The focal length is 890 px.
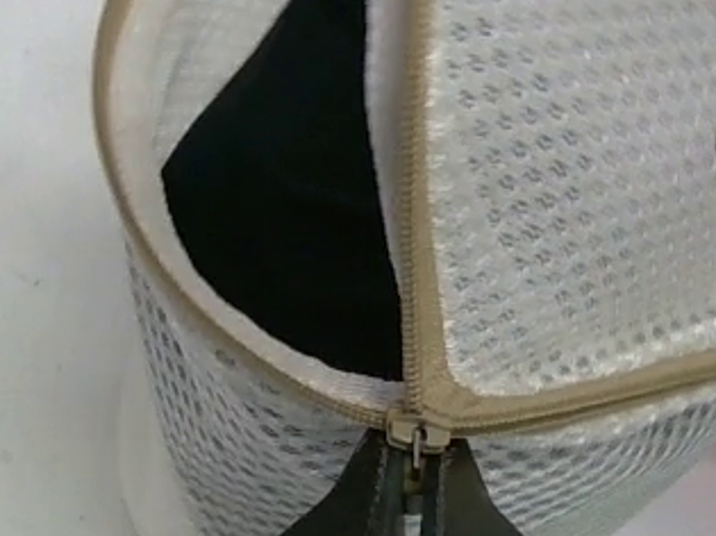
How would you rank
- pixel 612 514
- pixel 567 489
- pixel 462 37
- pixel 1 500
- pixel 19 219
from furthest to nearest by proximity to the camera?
pixel 19 219, pixel 1 500, pixel 612 514, pixel 567 489, pixel 462 37

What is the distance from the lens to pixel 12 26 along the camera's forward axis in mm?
309

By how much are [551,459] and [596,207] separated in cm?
4.4

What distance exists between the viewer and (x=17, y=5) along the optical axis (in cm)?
31.2

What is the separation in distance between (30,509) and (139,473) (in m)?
0.033

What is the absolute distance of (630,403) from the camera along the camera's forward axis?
153 mm

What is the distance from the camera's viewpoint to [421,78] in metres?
0.116

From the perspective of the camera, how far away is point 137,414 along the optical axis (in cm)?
29.1

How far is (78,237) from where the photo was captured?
30.2 centimetres

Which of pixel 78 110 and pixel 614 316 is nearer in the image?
pixel 614 316

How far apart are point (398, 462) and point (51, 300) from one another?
198 mm

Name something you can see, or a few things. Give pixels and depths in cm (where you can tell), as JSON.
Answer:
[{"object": "black bra", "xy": [292, 173]}, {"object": "lid", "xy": [689, 82], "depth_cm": 14.2}]

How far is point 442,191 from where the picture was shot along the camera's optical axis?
0.407ft

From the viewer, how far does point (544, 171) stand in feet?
0.435

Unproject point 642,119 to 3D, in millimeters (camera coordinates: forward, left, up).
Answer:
(139, -45, 24)

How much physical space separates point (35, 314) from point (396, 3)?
8.21 inches

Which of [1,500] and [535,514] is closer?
[535,514]

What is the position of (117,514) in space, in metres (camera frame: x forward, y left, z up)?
(0.284, 0.075, -0.078)
